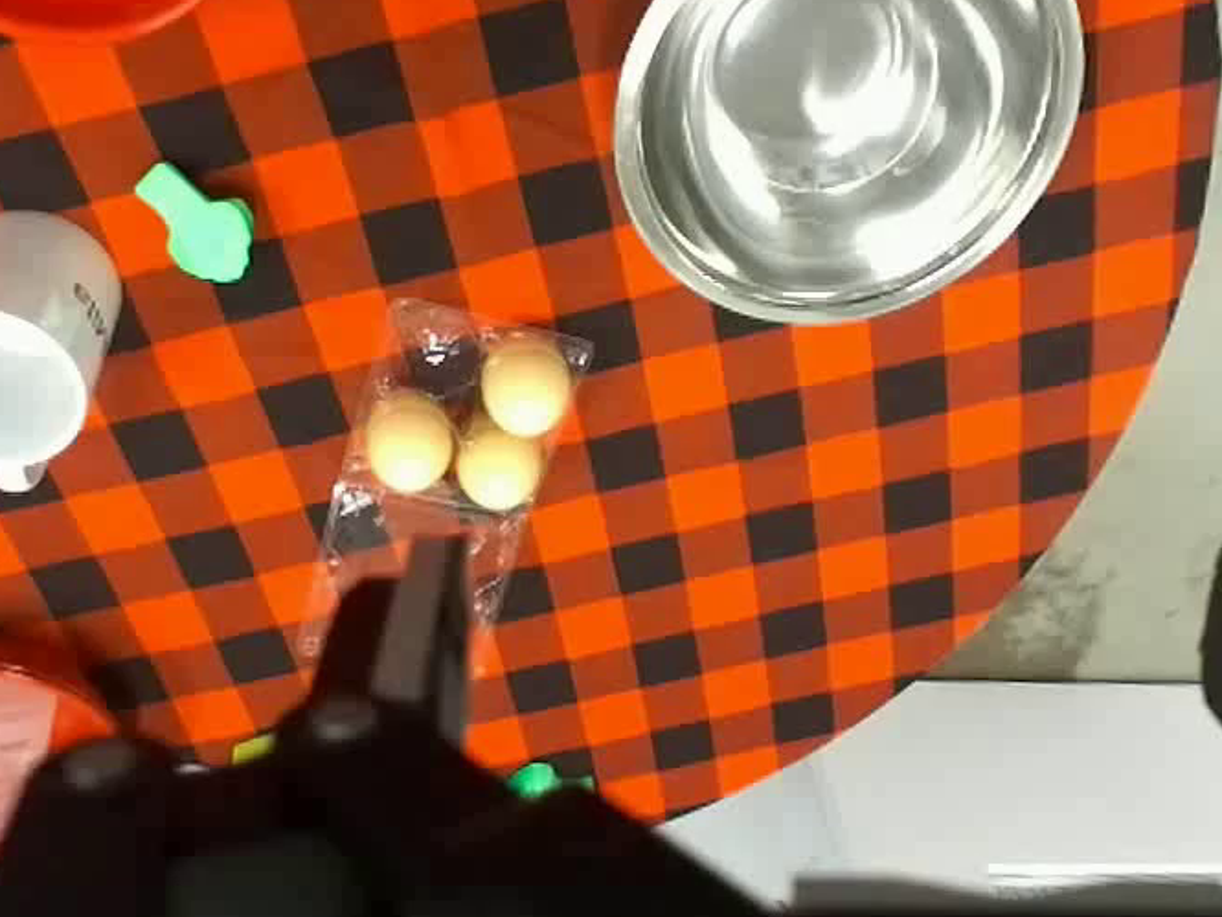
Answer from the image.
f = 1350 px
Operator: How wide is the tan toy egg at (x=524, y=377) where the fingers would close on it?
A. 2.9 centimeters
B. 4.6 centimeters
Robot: B
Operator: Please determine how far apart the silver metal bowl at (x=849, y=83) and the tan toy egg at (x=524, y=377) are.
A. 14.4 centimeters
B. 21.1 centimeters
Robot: B
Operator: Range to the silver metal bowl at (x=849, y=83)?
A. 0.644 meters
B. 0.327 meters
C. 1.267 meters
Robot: A
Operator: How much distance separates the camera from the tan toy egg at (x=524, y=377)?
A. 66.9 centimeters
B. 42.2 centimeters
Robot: A
